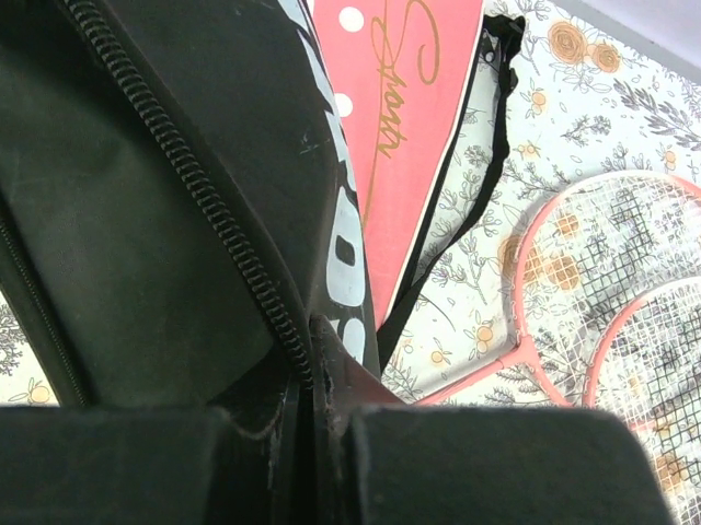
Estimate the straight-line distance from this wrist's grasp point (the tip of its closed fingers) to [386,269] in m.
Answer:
0.180

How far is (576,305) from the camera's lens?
0.384 metres

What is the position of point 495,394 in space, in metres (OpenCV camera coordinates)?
(0.104, 0.096, 0.351)

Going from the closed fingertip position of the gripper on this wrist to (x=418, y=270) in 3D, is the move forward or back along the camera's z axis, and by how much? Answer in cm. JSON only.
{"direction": "forward", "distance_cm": 19.4}

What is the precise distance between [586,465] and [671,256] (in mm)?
465

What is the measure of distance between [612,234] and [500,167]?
12.0cm

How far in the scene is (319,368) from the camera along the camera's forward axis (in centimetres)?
9.8

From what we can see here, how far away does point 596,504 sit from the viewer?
0.031m

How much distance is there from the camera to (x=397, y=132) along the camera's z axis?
342 millimetres

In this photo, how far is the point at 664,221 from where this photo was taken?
424 millimetres

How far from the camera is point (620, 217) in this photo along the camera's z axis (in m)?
0.408

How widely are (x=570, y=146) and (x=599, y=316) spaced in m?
0.142

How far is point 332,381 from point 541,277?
0.323m

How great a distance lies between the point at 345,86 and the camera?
33.7cm

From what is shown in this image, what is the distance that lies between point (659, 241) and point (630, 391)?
131mm

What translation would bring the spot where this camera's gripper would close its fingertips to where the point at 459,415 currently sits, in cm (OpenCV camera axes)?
(2.1, -0.9, -11.4)

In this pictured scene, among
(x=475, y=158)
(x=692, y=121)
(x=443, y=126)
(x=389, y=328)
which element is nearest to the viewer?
(x=389, y=328)

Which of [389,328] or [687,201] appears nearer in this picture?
[389,328]

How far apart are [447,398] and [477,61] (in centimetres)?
25.1

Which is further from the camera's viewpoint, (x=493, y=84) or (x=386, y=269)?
(x=493, y=84)

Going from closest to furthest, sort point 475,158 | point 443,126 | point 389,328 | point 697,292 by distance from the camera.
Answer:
1. point 389,328
2. point 443,126
3. point 475,158
4. point 697,292

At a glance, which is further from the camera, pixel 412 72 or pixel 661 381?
pixel 661 381

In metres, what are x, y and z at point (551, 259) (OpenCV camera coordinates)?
(0.156, -0.002, 0.383)

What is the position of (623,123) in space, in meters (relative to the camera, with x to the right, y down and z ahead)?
(0.237, -0.122, 0.431)

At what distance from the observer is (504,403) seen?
13.85 inches

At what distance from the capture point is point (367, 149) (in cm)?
33.5

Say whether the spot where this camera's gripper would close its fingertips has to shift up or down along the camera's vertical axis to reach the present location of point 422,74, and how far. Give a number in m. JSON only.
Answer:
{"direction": "up", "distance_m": 0.158}
